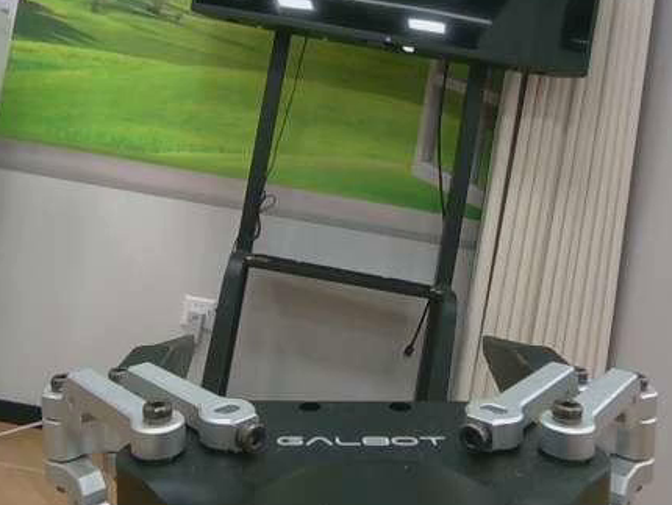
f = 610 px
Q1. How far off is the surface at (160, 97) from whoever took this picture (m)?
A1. ~1.650 metres

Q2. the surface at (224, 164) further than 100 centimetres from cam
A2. Yes

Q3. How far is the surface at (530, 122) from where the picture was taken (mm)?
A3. ~1577 millimetres

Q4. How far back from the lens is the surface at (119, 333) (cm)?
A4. ~168.6 centimetres

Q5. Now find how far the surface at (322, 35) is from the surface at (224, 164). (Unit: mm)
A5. ~456 millimetres

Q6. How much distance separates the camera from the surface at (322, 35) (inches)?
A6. ~56.9 inches

